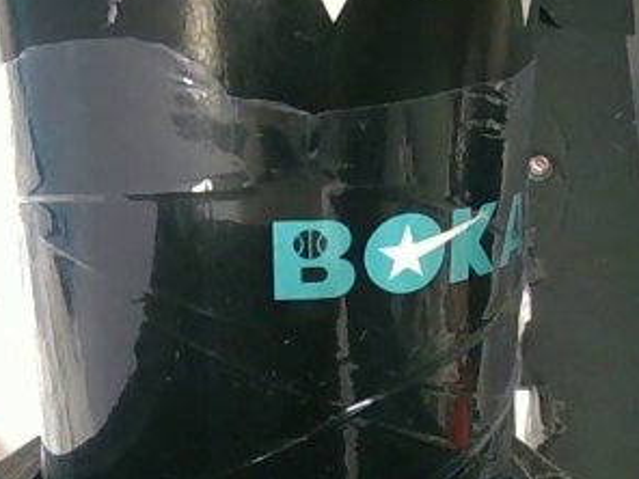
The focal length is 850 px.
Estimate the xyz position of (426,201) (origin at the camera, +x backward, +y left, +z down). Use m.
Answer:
(-0.084, -0.010, -0.004)

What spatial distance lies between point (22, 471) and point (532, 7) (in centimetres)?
8.9

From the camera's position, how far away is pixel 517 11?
9.0 centimetres

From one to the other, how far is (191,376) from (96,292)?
13 mm

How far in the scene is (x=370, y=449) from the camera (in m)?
0.086

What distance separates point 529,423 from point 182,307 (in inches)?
10.49

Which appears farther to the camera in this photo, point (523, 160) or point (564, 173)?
point (564, 173)

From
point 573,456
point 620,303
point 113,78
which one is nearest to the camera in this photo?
point 113,78

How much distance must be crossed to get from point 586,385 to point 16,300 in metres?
0.226

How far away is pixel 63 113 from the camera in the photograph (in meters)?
0.084

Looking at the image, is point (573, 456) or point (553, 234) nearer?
point (573, 456)

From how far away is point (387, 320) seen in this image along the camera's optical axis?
0.277ft

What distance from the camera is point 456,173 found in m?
0.085

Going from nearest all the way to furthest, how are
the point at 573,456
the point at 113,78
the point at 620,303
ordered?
1. the point at 113,78
2. the point at 573,456
3. the point at 620,303

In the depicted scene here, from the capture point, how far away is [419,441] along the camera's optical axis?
89mm

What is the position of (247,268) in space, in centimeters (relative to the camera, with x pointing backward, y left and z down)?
(-8.1, 0.7, 0.3)

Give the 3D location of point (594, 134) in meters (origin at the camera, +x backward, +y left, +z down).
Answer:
(-0.375, -0.120, -0.045)

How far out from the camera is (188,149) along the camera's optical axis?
0.261 ft

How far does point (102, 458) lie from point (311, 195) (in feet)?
0.123

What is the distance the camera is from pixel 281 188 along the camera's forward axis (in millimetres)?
79

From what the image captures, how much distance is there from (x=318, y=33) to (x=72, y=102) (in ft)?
0.082

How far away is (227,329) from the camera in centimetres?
8.2

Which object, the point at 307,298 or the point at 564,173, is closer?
the point at 307,298
